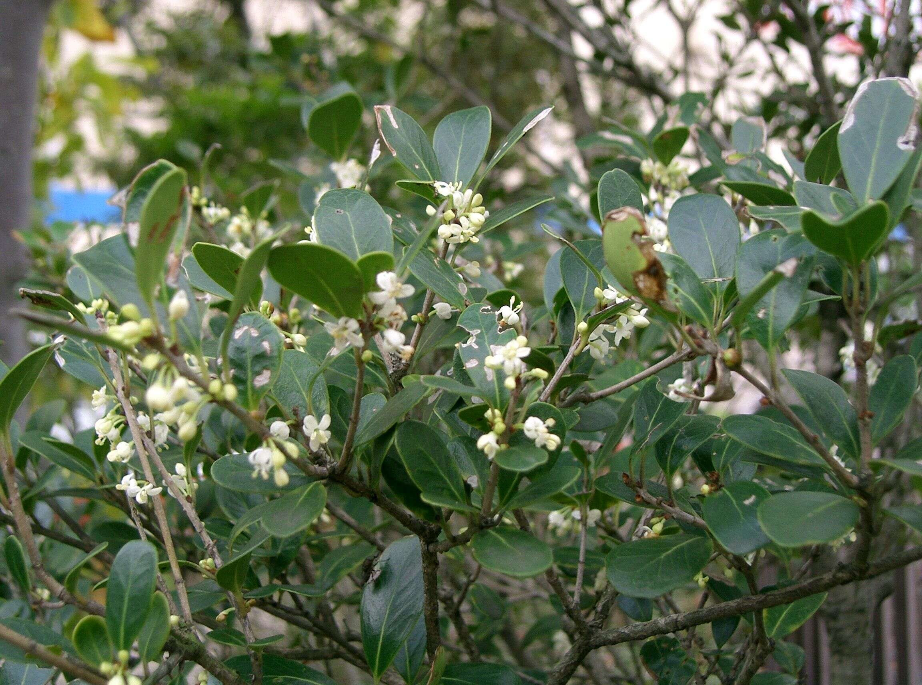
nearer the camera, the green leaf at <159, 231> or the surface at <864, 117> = The green leaf at <159, 231>
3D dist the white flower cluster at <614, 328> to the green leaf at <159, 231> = 192 mm
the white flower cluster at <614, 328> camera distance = 428 mm
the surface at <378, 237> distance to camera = 380 mm
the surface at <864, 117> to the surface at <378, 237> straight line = 184 mm
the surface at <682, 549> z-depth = 406 mm
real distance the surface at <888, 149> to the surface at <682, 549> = 169 mm
